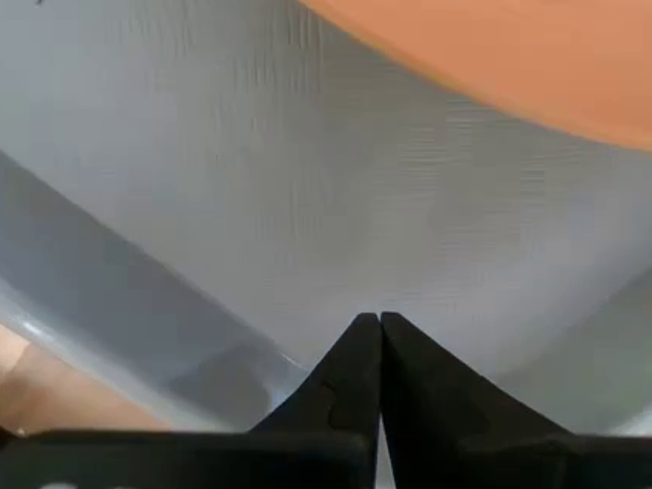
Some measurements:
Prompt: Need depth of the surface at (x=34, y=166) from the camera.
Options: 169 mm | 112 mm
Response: 112 mm

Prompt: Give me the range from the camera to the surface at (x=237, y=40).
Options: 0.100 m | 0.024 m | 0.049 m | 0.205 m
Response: 0.100 m

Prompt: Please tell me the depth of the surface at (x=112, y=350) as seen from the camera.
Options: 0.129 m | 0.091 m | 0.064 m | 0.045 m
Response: 0.129 m

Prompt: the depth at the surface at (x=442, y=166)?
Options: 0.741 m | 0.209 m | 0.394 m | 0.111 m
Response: 0.111 m

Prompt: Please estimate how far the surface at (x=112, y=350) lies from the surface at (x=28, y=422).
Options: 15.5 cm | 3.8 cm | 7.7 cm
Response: 3.8 cm

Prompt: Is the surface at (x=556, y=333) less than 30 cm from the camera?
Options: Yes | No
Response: Yes

